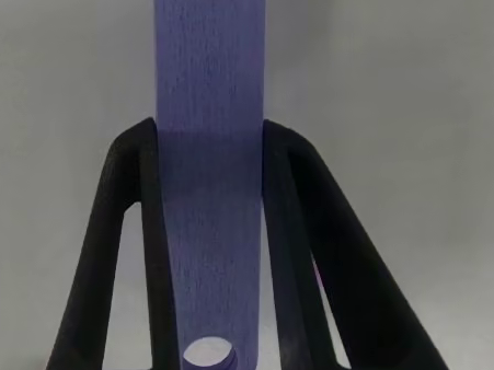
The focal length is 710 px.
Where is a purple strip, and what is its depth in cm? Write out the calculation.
Location: (208, 19)
Opposite edges: (160, 151), (261, 151)
Apparent span = 261 - 160 = 101 px
Real span ≈ 1.7 cm
Distance = focal length · real span / apparent span = 710 · 1.7 / 101 = 12.0 cm
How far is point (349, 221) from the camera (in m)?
0.10
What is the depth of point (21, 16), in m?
0.14
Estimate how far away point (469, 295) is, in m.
0.15
